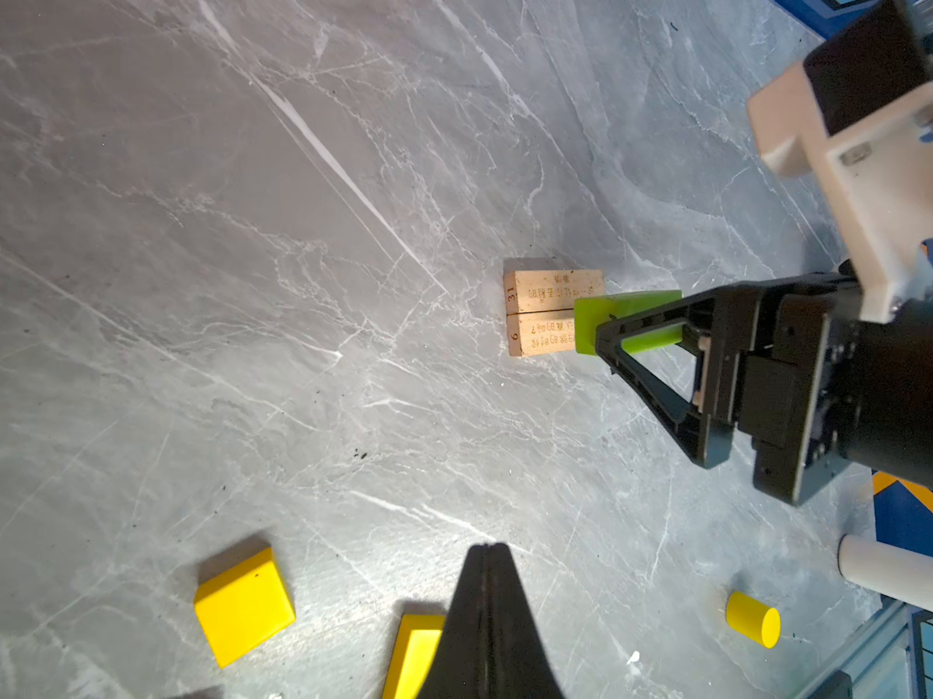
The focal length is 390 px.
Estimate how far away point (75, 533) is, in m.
0.153
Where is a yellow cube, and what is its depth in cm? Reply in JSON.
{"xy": [245, 610], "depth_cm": 16.7}
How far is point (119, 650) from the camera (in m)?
0.158
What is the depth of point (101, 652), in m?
0.155
